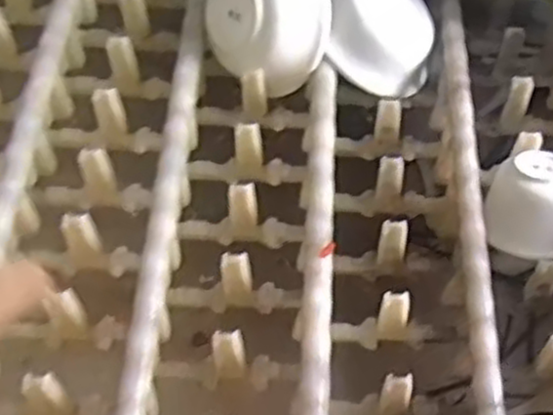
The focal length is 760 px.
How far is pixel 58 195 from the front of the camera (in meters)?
0.588

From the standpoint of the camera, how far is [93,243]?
1.737 ft

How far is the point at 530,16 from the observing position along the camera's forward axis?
667mm

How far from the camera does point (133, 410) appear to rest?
17.37 inches

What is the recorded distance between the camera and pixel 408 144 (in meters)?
0.594

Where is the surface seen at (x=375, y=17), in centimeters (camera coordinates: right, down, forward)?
(7.8, -14.4, 58.0)

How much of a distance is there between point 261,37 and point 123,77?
0.407 ft

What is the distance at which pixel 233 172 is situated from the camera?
58.5 centimetres

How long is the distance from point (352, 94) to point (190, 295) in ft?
0.668

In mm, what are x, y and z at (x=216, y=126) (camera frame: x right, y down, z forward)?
(-43, -63, 618)

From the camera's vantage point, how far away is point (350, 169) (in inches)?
23.56

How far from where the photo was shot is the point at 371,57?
1.909 ft

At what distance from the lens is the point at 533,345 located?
2.930 feet

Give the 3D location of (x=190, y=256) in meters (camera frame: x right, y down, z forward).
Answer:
(-0.055, 0.034, 0.539)
